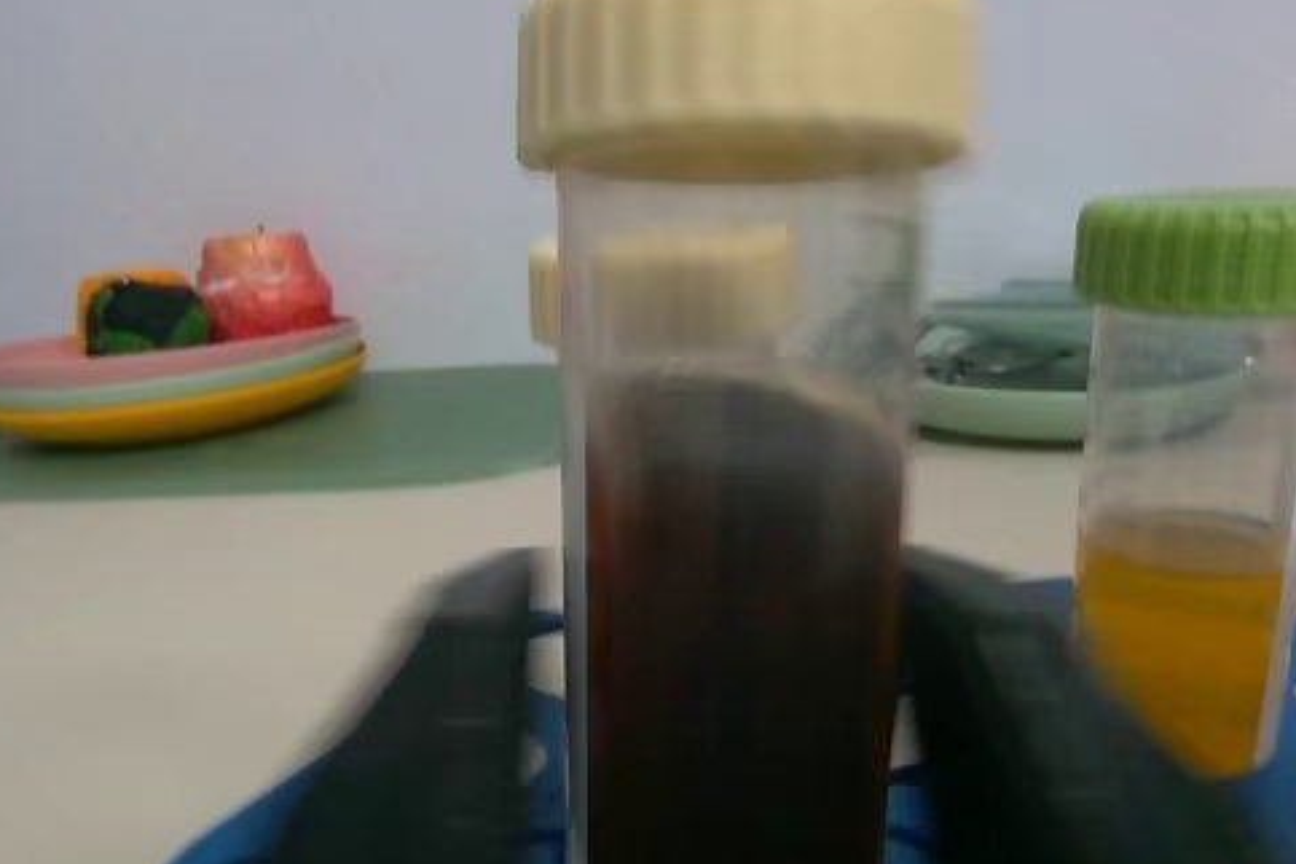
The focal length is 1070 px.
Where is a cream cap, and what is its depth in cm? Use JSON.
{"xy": [760, 55], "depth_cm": 6.5}
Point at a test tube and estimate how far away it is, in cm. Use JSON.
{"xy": [1214, 285], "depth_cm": 11.8}
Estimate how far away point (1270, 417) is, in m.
0.125
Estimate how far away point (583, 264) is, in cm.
8.3
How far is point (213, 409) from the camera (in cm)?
49.5
